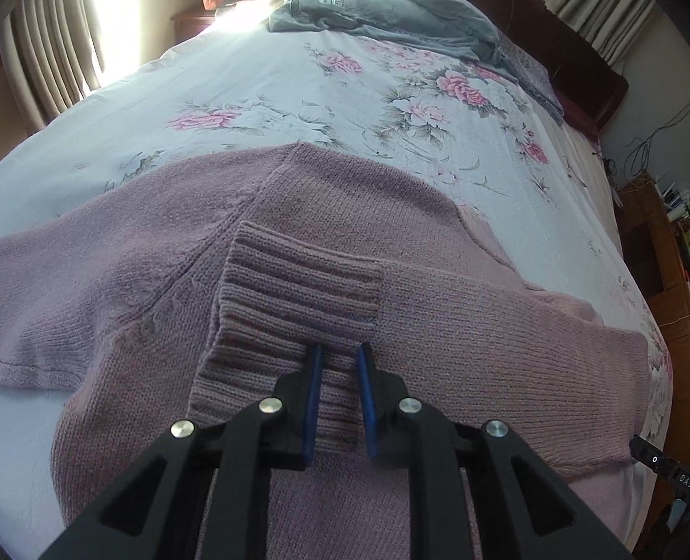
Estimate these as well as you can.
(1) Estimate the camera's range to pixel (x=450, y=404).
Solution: 12.0 centimetres.
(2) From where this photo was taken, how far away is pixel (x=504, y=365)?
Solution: 13.4 centimetres.
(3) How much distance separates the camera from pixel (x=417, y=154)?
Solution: 43.6 centimetres.
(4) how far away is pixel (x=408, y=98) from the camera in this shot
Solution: 53.5 centimetres.
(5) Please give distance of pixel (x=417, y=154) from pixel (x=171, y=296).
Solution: 43.7 centimetres.
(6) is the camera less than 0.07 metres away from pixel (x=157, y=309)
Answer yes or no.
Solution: No.
